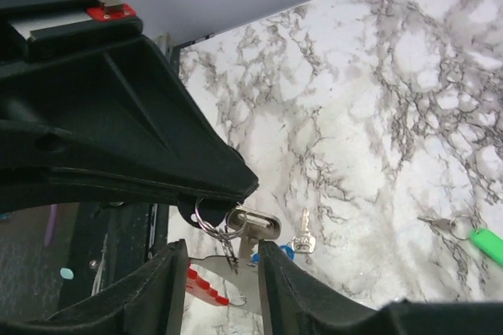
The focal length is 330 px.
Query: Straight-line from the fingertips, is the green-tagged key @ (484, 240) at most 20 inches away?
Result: yes
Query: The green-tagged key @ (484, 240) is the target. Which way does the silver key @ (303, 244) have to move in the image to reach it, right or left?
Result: right
